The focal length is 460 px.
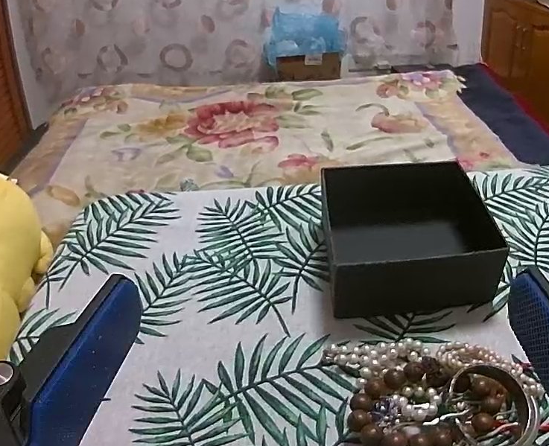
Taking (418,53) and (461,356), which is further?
(418,53)

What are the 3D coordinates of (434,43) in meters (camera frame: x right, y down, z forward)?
(0.804, -0.894, 2.082)

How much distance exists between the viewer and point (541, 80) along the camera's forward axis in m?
1.684

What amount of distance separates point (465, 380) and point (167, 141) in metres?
1.073

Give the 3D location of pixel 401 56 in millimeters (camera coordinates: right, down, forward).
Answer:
(631, -825, 2124)

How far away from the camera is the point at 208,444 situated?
25.9 centimetres

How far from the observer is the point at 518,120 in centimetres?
116.8

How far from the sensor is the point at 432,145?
1.094 meters

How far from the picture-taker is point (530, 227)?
391mm

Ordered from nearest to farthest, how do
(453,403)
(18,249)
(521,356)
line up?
(453,403)
(521,356)
(18,249)

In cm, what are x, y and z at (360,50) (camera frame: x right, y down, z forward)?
(41.7, -84.7, 211.5)

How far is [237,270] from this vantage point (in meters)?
0.387

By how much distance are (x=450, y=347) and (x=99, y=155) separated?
1.005 metres

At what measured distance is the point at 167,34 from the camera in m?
2.003

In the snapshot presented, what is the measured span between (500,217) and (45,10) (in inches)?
87.20

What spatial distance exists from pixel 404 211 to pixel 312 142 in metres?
0.780

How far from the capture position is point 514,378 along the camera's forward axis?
247mm

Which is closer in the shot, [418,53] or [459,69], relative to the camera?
[459,69]

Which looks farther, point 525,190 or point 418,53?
point 418,53

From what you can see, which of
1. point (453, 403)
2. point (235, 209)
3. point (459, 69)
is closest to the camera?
point (453, 403)

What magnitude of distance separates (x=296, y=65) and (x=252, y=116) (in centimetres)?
75.0

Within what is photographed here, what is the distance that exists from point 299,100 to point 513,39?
124.4cm

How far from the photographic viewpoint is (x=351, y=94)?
4.525ft
